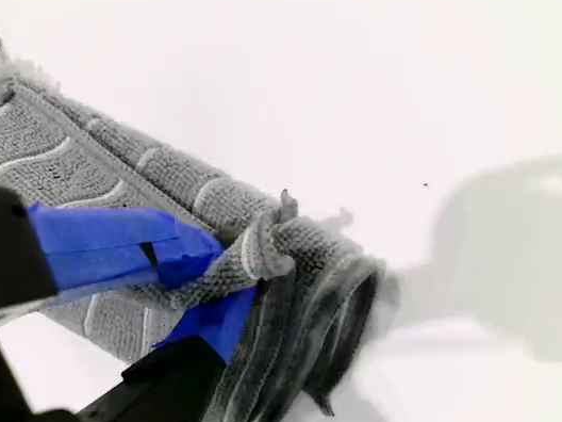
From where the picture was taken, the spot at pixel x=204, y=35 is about 167 mm away.
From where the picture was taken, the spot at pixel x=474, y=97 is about 138 mm away.
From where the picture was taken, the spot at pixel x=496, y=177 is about 142 mm away.
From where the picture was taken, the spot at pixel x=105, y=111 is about 194 mm away.
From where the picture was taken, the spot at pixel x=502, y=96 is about 135 mm away.
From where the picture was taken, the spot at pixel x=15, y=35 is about 199 mm away.
